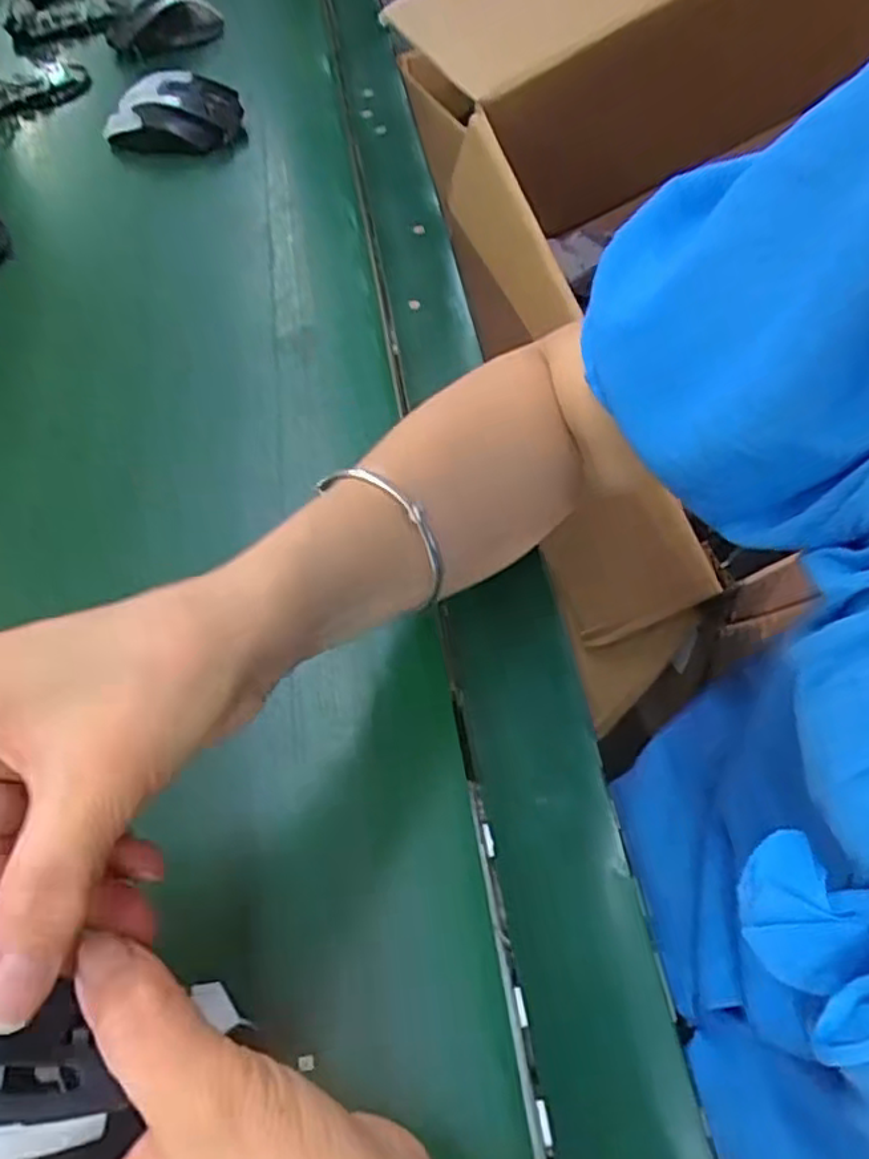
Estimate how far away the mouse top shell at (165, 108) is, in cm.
65.8
